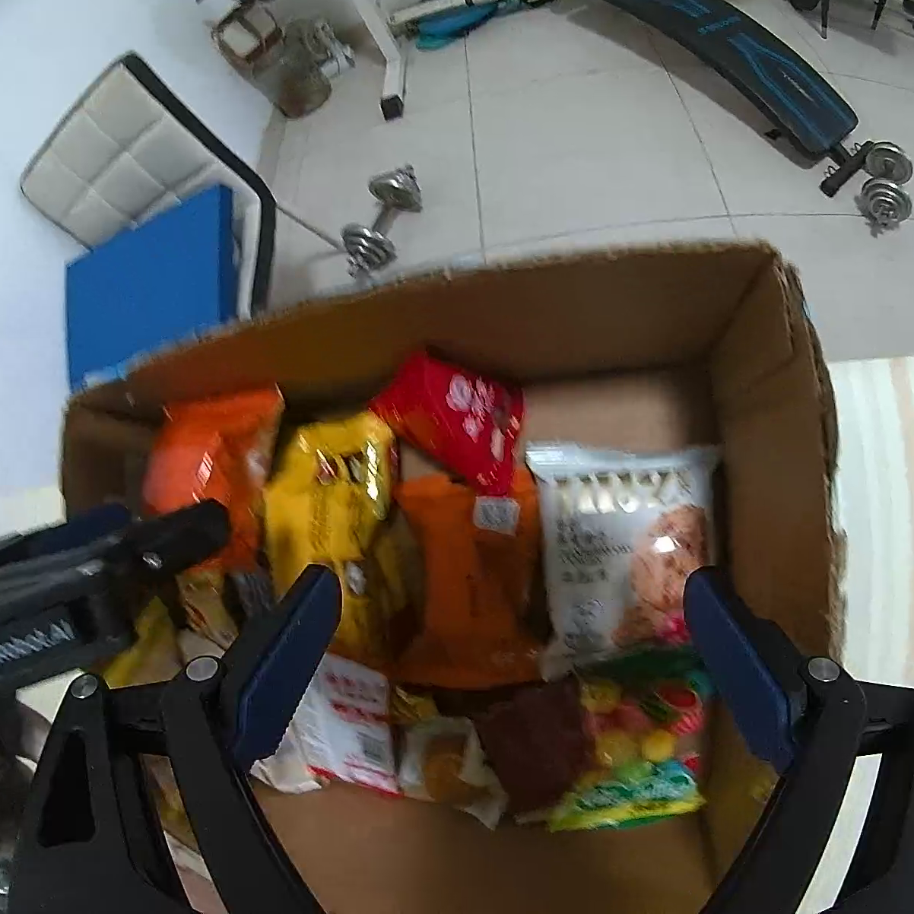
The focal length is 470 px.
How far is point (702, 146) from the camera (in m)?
0.93
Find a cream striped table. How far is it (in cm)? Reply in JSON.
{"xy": [910, 473], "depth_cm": 17.9}
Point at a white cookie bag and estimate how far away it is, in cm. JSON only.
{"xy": [628, 534], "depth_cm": 17.6}
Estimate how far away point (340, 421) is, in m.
0.21
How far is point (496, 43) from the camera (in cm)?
111.5
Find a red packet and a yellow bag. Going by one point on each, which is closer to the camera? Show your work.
Red packet: at (460, 420), depth ≈ 17.6 cm
Yellow bag: at (332, 494), depth ≈ 19.9 cm
Compare the depths: 17.6 < 19.9
Closer: red packet
